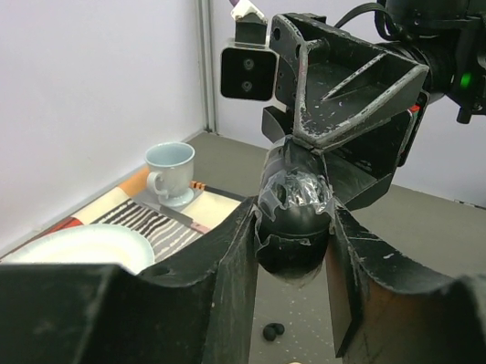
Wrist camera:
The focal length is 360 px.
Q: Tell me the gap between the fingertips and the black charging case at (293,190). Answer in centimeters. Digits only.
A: 3.6
